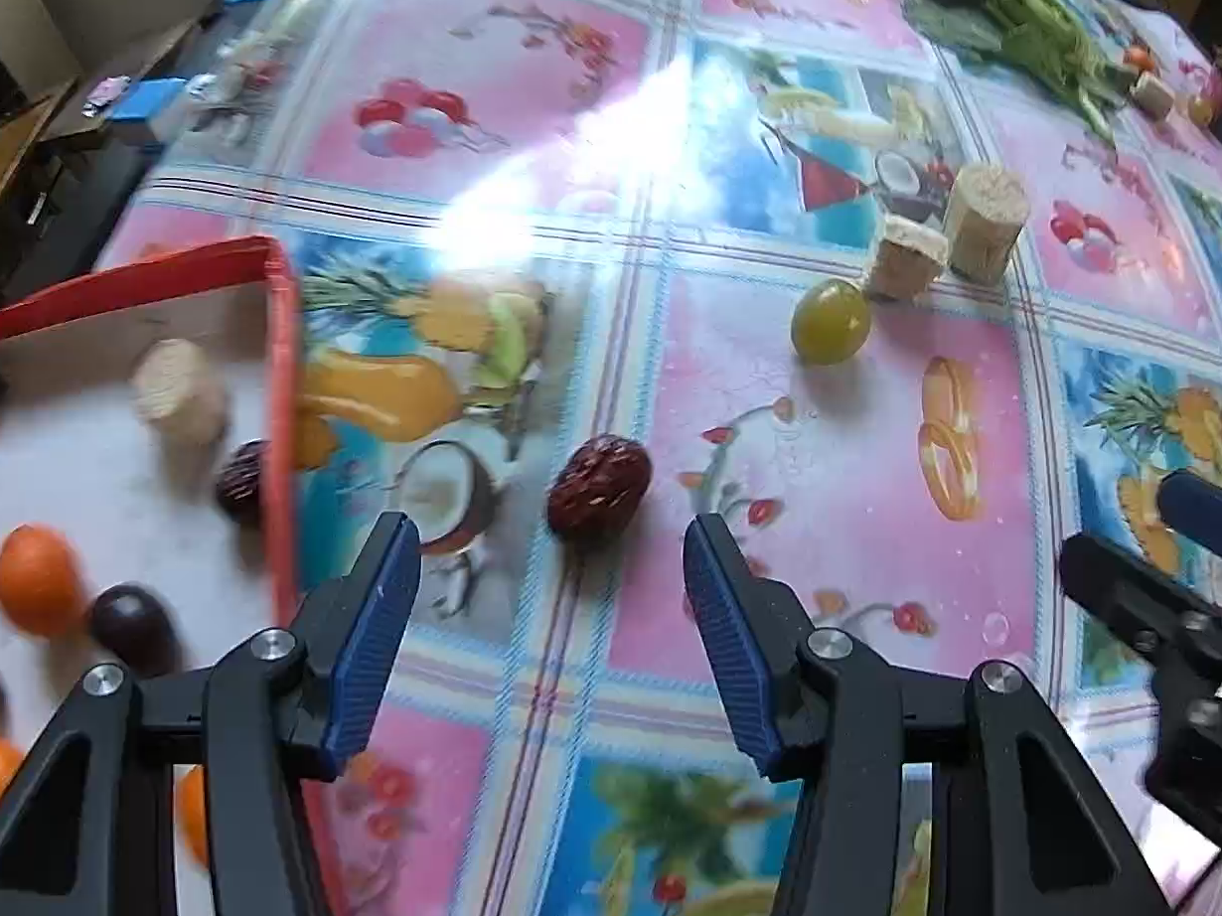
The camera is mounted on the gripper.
Is the wrinkled red date too wide to fit between gripper fingers that open to 0.85 centimetres? yes
which way does the green fruit at column 832, row 320 need to move to get to the red-rimmed white tray at column 64, row 455? left or right? left
Considering only the image's vertical axis, to reach the wrinkled red date, which way does the green fruit at column 832, row 320 need to move? down
With respect to the red-rimmed white tray at column 64, row 455, is the wrinkled red date on the right or the left as seen in the photo? right
